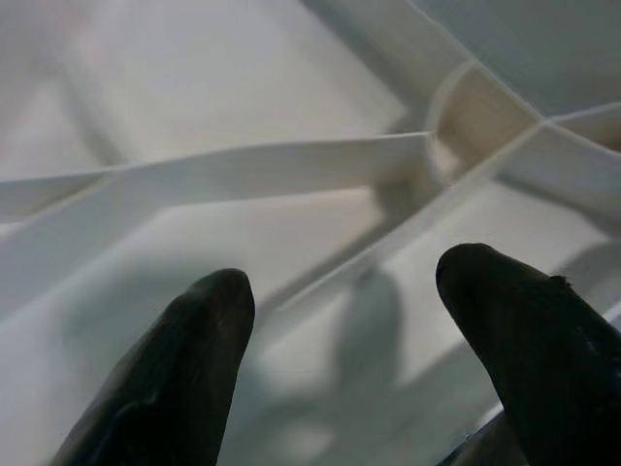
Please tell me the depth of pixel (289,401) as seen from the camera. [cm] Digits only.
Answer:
13.2
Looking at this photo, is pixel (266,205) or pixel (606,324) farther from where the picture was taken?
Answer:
pixel (266,205)
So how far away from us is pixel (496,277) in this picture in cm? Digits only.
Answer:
8.2
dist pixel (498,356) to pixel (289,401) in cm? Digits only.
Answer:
7.9
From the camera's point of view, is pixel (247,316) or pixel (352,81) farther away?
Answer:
pixel (352,81)
